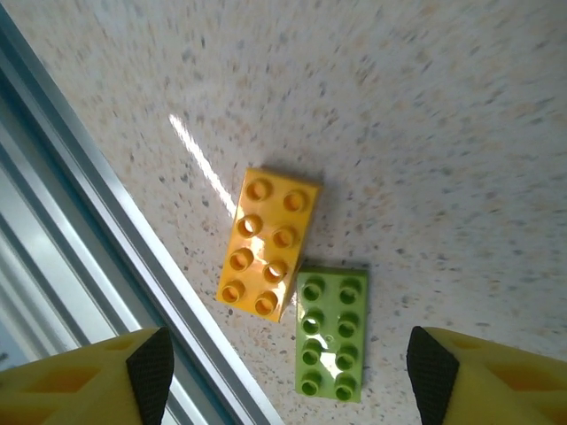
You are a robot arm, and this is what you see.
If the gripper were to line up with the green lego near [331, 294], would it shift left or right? Pretty sure it's right.
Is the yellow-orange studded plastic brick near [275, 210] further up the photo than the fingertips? Yep.
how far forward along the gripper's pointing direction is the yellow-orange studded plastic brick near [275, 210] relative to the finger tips I'd say 6.4 cm.
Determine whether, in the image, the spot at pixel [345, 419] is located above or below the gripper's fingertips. The spot at pixel [345, 419] appears below the gripper's fingertips in the image.
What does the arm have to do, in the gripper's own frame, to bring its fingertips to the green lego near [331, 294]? The gripper should go 2.0 cm right, 2.9 cm down and 5.7 cm forward.
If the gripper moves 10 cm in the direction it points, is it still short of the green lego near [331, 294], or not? nope
